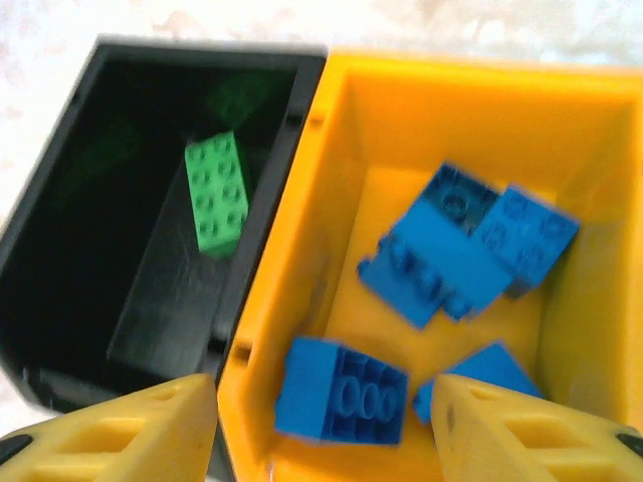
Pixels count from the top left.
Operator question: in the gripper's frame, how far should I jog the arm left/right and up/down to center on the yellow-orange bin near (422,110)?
4.2 cm right, 5.1 cm up
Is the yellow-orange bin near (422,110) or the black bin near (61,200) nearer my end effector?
the yellow-orange bin
